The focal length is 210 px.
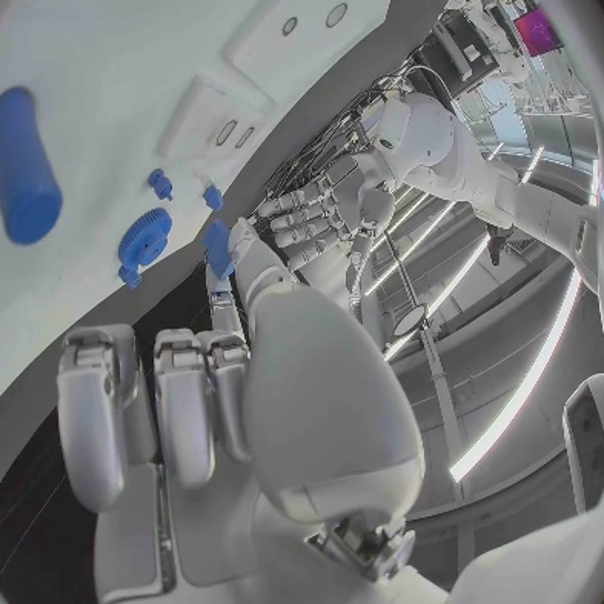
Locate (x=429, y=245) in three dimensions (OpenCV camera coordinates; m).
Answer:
(2.957, -1.039, 4.275)

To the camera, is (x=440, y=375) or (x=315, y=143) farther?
(x=440, y=375)

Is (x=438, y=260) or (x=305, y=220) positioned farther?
(x=438, y=260)

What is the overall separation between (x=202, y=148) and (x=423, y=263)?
5.061m

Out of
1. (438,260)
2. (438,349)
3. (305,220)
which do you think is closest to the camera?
(305,220)

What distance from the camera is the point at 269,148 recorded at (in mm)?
304

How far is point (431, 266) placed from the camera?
4.120 m

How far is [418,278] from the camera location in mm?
4229

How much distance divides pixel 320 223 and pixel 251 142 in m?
0.131

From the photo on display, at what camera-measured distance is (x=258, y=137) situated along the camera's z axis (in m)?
0.210

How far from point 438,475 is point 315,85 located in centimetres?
311.9

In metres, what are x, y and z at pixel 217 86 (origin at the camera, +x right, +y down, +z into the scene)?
(-0.048, -0.108, 0.095)

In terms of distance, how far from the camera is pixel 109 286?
0.526ft

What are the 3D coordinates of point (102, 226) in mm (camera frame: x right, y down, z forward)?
(-139, -45, 98)

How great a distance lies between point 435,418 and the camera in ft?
7.930

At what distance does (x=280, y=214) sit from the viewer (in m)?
0.282

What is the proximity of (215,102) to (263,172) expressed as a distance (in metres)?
0.305

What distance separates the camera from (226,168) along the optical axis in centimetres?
21.8

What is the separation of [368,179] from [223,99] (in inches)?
8.08

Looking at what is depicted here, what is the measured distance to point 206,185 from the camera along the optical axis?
0.210m

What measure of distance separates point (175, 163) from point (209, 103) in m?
0.053

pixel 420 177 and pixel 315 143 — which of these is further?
pixel 315 143

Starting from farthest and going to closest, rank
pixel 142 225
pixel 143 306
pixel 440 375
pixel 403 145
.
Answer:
pixel 440 375 → pixel 143 306 → pixel 403 145 → pixel 142 225
